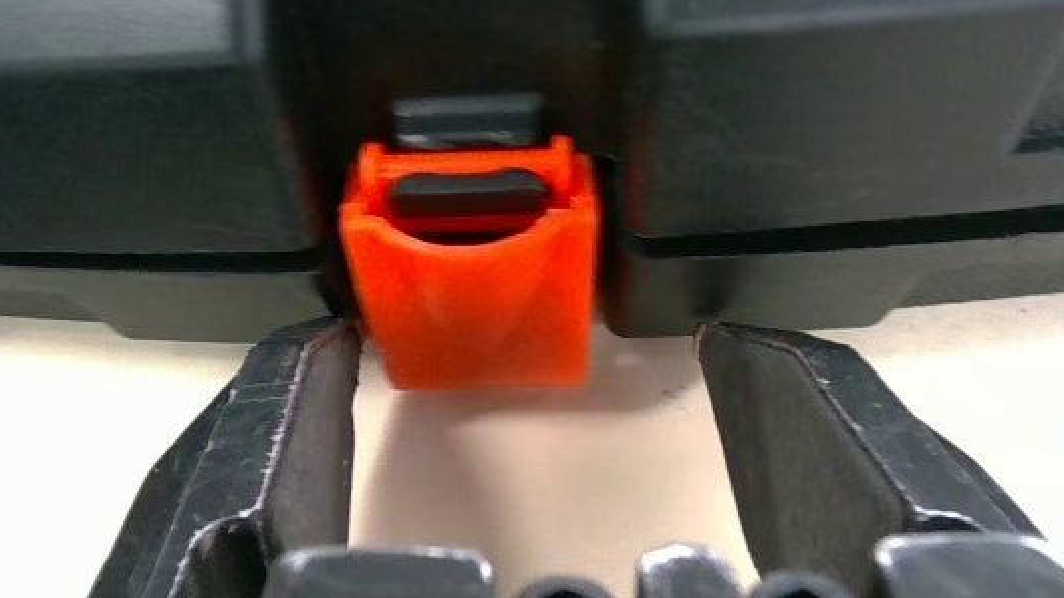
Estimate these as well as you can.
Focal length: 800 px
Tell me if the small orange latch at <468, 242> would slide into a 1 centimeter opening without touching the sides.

No.

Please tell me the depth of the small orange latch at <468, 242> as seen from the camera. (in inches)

I'd say 3.4 inches.

